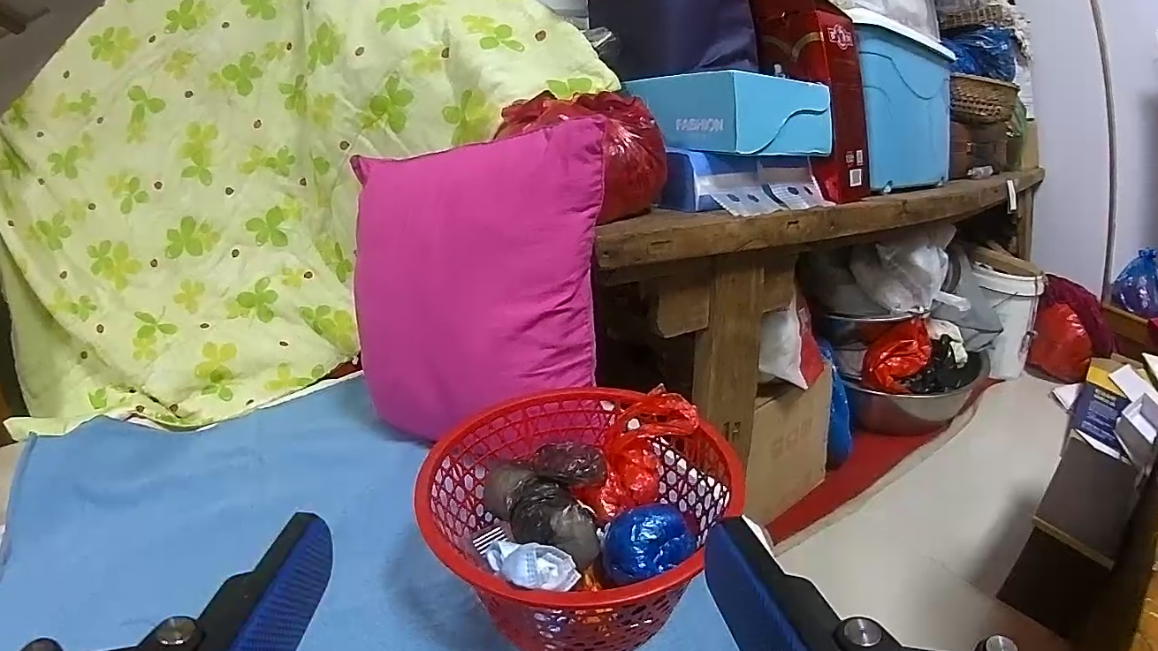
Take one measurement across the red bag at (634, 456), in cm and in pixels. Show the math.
True size ≈ 5.4 cm
Edges: (603, 439), (659, 471)
Size in pixels = √((659 − 603)² + (471 − 439)²) = 64 px
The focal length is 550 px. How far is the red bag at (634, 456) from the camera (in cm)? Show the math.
Distance from the camera = focal length × true size / size in pixels = 550 × 5.4 / 64 = 46.4 cm
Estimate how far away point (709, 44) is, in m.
0.668
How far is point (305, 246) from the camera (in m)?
1.110
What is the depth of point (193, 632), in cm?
7.4
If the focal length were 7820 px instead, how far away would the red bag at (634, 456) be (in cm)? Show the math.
Distance from the camera = focal length × true size / size in pixels = 7820 × 5.4 / 64 = 659.8 cm
